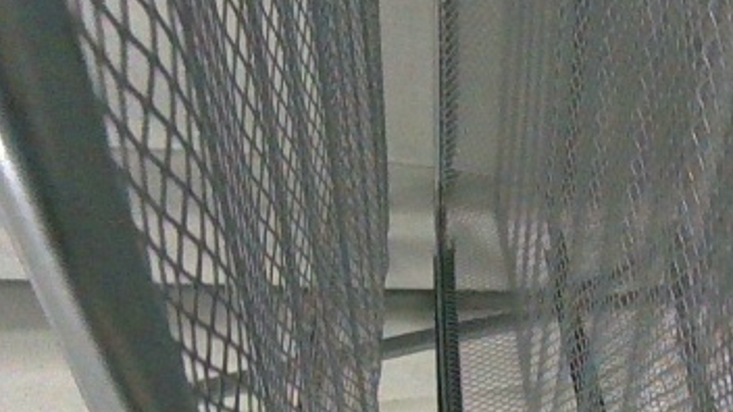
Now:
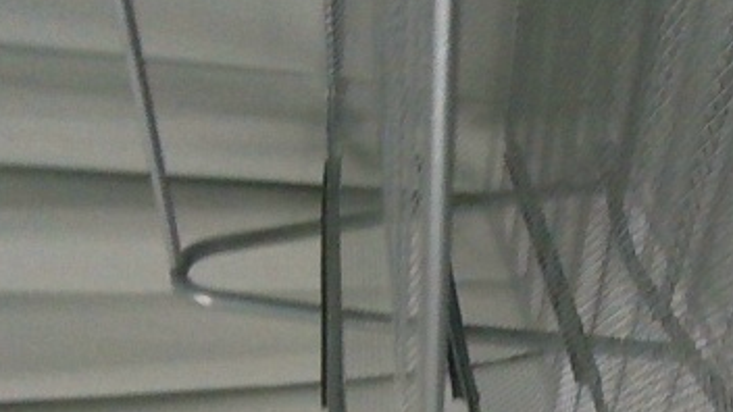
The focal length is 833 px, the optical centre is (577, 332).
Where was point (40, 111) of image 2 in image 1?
out of view
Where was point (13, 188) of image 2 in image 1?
out of view
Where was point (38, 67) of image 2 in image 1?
out of view
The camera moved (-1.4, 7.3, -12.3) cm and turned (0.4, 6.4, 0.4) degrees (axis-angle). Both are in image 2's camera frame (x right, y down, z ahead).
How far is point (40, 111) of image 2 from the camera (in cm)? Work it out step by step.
In image 1: out of view, so can't triangulate
Estimated depth ≈ 45.1 cm
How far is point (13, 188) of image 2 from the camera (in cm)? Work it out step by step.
In image 1: out of view, so can't triangulate
Estimated depth ≈ 47.5 cm
